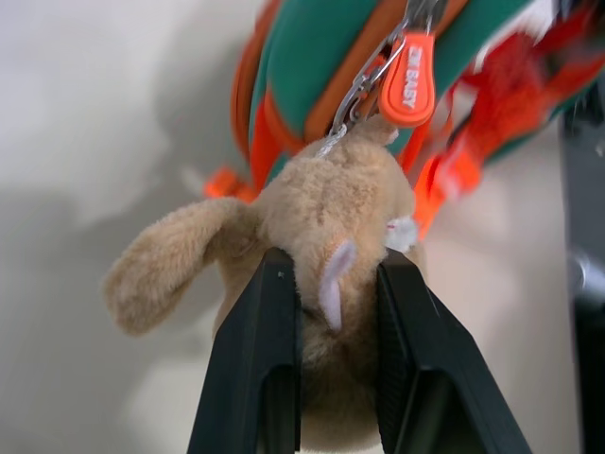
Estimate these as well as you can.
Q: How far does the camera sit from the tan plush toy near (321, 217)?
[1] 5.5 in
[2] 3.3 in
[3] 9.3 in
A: [2]
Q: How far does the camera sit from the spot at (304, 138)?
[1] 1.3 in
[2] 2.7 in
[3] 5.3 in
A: [3]
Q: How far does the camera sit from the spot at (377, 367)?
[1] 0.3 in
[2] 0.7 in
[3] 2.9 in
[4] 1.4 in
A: [3]
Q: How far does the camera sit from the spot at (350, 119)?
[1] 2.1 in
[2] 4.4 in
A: [2]
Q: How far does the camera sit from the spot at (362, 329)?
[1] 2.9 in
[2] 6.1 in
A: [1]
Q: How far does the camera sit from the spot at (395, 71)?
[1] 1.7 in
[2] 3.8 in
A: [2]
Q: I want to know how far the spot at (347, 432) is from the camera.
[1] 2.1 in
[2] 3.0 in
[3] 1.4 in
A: [2]
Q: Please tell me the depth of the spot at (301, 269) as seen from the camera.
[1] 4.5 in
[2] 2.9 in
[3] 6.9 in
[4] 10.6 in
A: [2]
